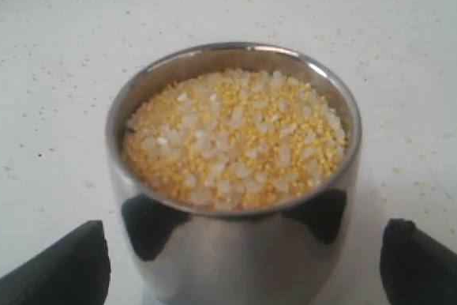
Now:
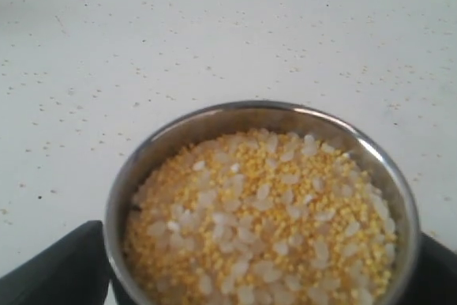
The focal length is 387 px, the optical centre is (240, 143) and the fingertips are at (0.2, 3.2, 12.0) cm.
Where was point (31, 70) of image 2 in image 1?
[21, 43]
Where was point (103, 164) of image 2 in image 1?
[95, 124]
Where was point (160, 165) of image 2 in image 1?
[149, 99]
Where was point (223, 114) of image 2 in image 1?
[202, 56]
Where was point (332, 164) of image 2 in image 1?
[296, 92]
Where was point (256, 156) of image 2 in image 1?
[231, 88]
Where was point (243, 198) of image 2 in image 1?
[220, 119]
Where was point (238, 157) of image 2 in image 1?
[216, 90]
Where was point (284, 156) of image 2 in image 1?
[255, 88]
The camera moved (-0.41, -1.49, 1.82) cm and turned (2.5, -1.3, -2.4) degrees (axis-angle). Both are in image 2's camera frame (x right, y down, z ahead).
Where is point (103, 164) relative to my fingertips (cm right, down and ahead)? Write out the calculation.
In image 1: (95, 124)
Lens distortion: small
With the camera's turn undone = (95, 124) rotated by (-2.5, 1.3, 2.4) degrees = (106, 135)
Parallax in y = 135 - 164 = -29 px
Pixels from centre = 135 - 143 = -8 px
Depth = (focal length * move down - pixels from centre * move ahead) / parallax = (387 * (-1.49) - (-8) * 1.82) / (-29) = (-576.63 - (-14.56)) / (-29) = -562.07 / (-29) = 19.4 cm
Right of the camera = (x - centre x) * depth / focal length = (103 - 240) * 19.4 / 387 = -6.9 cm
Down from the camera = (y - centre y) * depth / focal length = (164 - 143) * 19.4 / 387 = 1.1 cm
From the fingertips = (right, down, depth) - fingertips = (-6.9, 1.1, 19.4) - (0.2, 3.2, 12.0) = (-7.1, -2.1, 7.4) cm
Between the fingers? no
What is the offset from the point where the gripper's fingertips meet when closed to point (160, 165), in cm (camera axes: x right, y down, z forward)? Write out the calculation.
In image 1: (149, 99)
Lens distortion: small
With the camera's turn undone = (149, 99) rotated by (-2.5, 1.3, 2.4) degrees = (160, 113)
Parallax in y = 113 - 165 = -52 px
Pixels from centre = 113 - 143 = -30 px
Depth = (focal length * move down - pixels from centre * move ahead) / parallax = (387 * (-1.49) - (-30) * 1.82) / (-52) = (-576.63 - (-54.6)) / (-52) = -522.03 / (-52) = 10.0 cm
Right of the camera = (x - centre x) * depth / focal length = (160 - 240) * 10.0 / 387 = -2.1 cm
Down from the camera = (y - centre y) * depth / focal length = (165 - 143) * 10.0 / 387 = 0.6 cm
From the fingertips = (right, down, depth) - fingertips = (-2.1, 0.6, 10.0) - (0.2, 3.2, 12.0) = (-2.3, -2.6, -2.0) cm
Between the fingers? no
